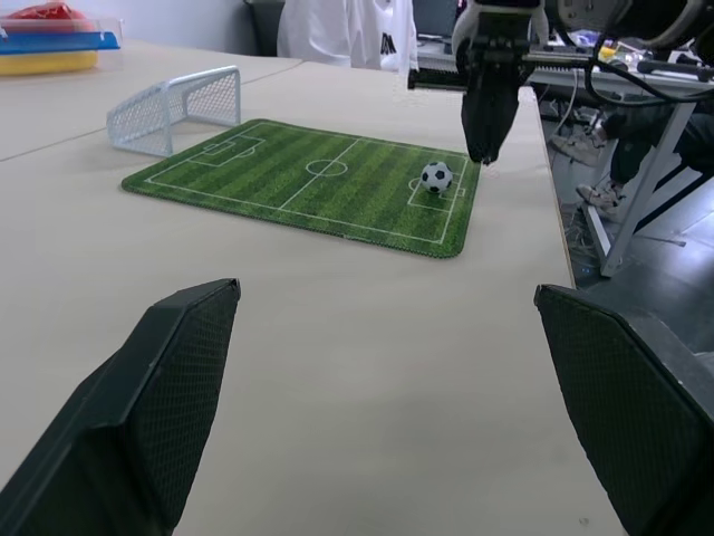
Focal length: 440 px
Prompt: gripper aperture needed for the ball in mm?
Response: 21 millimetres

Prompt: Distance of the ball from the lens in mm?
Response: 305 millimetres

